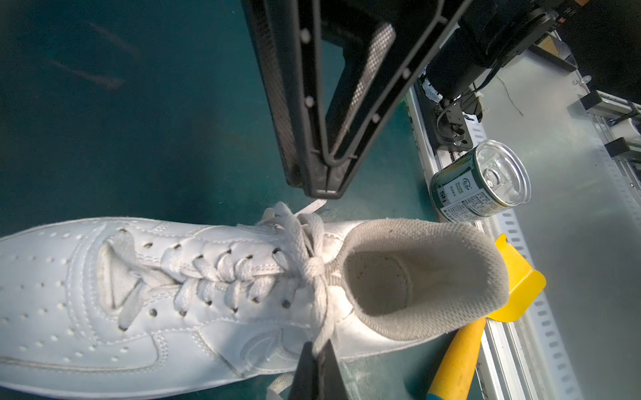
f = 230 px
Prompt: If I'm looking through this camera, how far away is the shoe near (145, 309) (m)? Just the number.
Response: 0.102

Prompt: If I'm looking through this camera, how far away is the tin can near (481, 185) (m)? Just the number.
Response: 0.223

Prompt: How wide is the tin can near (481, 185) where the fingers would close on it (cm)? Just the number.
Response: 6.6

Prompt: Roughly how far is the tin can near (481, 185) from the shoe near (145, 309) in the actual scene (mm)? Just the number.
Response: 278

